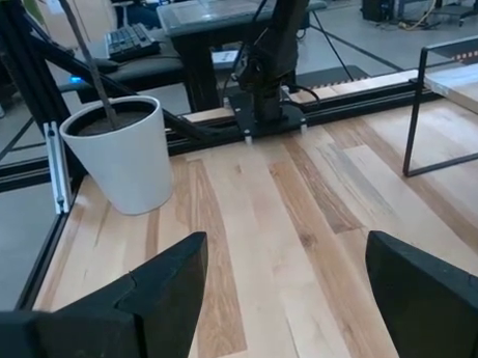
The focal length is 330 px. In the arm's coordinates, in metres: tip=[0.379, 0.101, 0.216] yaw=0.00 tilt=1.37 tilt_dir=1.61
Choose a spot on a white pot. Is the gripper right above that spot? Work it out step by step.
White pot: pixel (122, 156)
Going straight down, the gripper lands: below the picture
Offset right in the picture ≈ -0.205 m
Offset up in the picture ≈ 0.308 m
Picture right, in the arm's axes = (cos(yaw), sin(yaw)) = (cos(0.00), sin(0.00)) = (1.000, 0.000)
Picture up, in the arm's axes = (-sin(yaw), cos(yaw)) = (0.000, 1.000)
Move = offset right × picture right + offset up × picture up = -0.205 × (1.000, 0.000) + 0.308 × (0.000, 1.000) = (-0.205, 0.308) m
New position = tip + move = (0.379, 0.101) + (-0.205, 0.308) = (0.174, 0.409) m
Length of the move = √((-0.205)² + 0.308²) = 0.370 m
Lined up (within 0.02 m)? 0.370 ≥ 0.02, so no
